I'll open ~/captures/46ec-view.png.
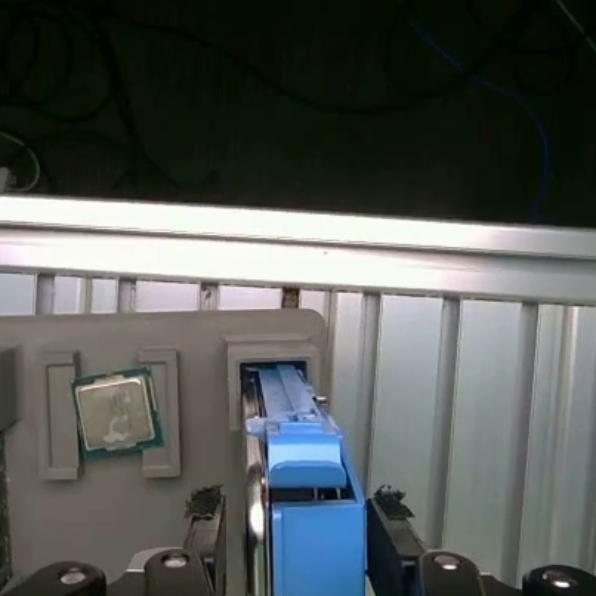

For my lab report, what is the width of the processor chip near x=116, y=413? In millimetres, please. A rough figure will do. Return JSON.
{"estimate_mm": 36}
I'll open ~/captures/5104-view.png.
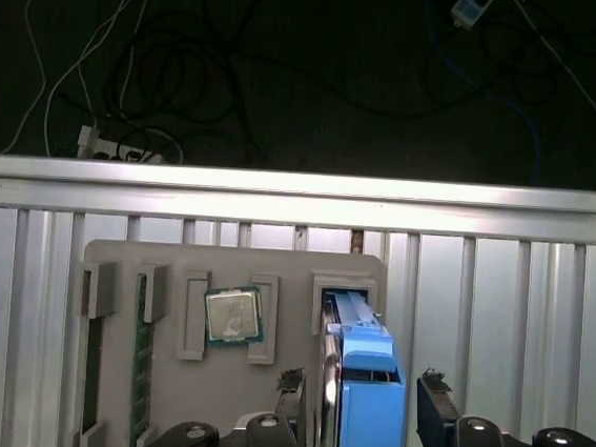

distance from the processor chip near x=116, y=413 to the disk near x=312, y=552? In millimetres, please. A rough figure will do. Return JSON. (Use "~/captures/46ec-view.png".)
{"estimate_mm": 156}
